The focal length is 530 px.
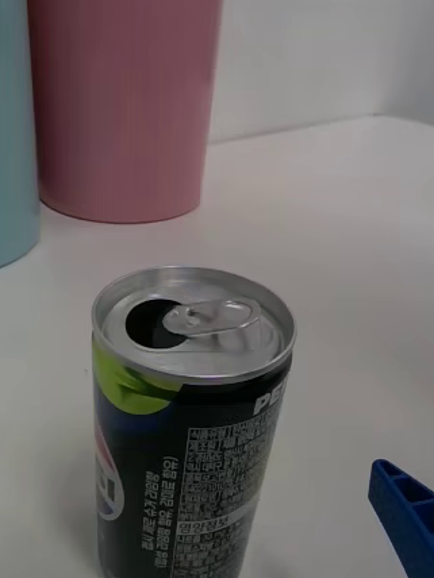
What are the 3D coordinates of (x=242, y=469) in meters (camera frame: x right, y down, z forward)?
(0.007, 0.047, 0.135)

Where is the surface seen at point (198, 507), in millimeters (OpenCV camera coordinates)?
(-5, 57, 136)

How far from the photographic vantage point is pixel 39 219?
39.7 cm

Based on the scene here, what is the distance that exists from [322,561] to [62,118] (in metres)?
0.349

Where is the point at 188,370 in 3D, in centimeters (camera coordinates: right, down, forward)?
(-0.6, 1.8, 11.7)

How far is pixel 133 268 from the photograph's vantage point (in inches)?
14.79

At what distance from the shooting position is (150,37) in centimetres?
37.7

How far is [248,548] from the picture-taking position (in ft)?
0.624

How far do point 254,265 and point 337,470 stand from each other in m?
0.195

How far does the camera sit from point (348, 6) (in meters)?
0.739

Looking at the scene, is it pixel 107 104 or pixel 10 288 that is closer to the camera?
pixel 10 288

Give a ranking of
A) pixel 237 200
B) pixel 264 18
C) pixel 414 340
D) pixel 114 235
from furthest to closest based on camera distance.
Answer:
1. pixel 264 18
2. pixel 237 200
3. pixel 114 235
4. pixel 414 340

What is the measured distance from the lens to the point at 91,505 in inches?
7.84

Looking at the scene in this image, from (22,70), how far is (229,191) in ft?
0.798

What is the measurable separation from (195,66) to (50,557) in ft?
1.150

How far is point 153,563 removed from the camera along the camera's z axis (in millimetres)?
148

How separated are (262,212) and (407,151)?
1.060 ft

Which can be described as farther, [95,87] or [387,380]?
[95,87]

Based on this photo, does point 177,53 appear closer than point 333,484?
No

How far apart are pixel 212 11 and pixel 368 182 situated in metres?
0.267

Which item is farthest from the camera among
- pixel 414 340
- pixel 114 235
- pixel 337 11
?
pixel 337 11

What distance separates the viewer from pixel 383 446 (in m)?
0.245

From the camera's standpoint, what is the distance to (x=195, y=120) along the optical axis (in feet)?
1.421
